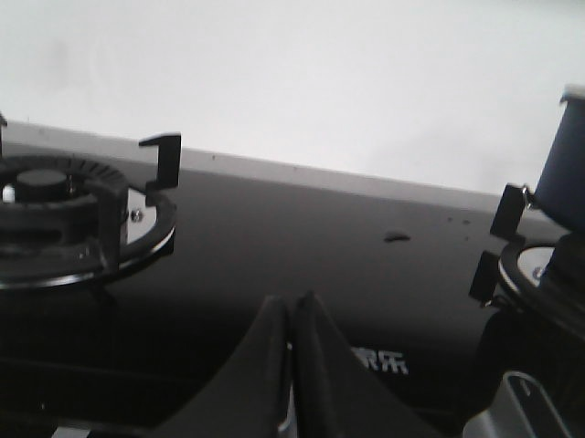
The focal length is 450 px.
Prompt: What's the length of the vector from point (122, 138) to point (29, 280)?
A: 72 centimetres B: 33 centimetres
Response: B

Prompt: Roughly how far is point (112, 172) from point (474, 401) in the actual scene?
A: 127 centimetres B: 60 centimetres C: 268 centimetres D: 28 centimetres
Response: D

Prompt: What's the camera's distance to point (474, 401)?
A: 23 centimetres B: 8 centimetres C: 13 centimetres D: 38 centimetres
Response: A

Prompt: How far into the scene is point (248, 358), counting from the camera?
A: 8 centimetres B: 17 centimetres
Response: A

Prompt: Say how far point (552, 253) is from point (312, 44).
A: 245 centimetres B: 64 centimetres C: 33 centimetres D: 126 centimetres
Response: C

